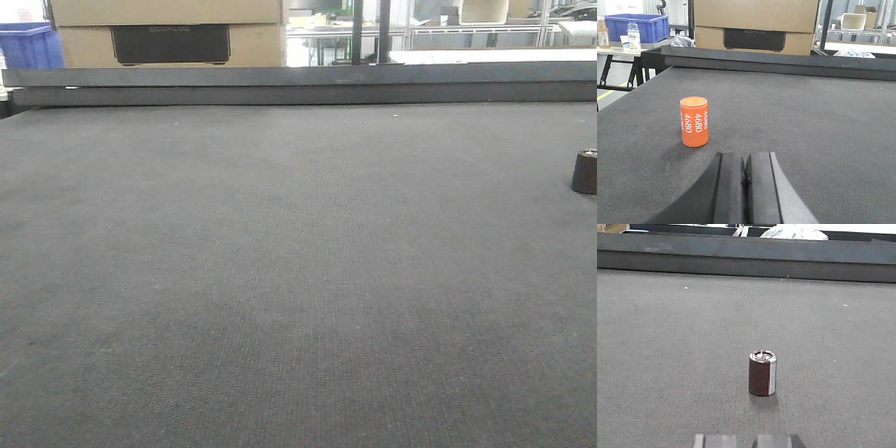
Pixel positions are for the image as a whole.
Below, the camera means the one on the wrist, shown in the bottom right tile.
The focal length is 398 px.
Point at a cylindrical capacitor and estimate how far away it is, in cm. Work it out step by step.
Pixel: (763, 374)
Opposite edges: (761, 395), (763, 350)
Apparent size = √((763 - 761)² + (395 - 350)²) = 45 px
Real size ≈ 4.9 cm
Depth = focal length · real size / apparent size = 398 · 4.9 / 45 = 43.3 cm
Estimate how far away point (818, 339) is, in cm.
59.1
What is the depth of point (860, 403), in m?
0.436
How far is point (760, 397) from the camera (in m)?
0.437
